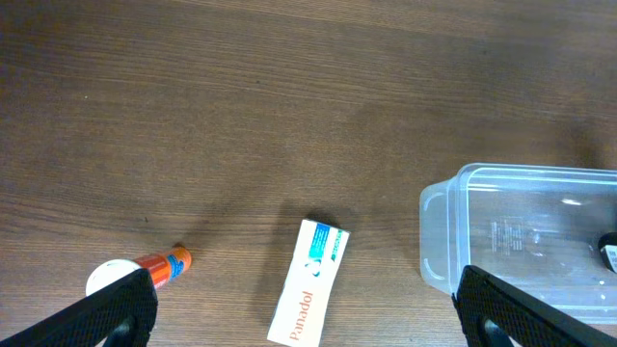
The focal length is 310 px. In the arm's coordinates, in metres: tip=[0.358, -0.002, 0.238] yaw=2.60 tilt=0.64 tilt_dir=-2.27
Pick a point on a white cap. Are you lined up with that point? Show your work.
White cap: pixel (114, 269)
Going straight down, the gripper lands at: (282, 244)
Offset right in the picture ~ -0.107 m
Offset up in the picture ~ -0.010 m
Picture right, in the arm's axes = (cos(yaw), sin(yaw)) = (cos(2.60), sin(2.60)) = (-0.857, 0.516)
Picture up, in the arm's axes = (-sin(yaw), cos(yaw)) = (-0.516, -0.857)
Move = offset right * picture right + offset up * picture up = -0.107 * (-0.857, 0.516) + (-0.010) * (-0.516, -0.857) = (0.097, -0.047) m
New position = tip + move = (0.358, -0.002) + (0.097, -0.047) = (0.455, -0.049) m
Length of the move = sqrt(0.097**2 + (-0.047)**2) = 0.108 m
Lined up (within 0.02 m)? 0.108 >= 0.02, so no
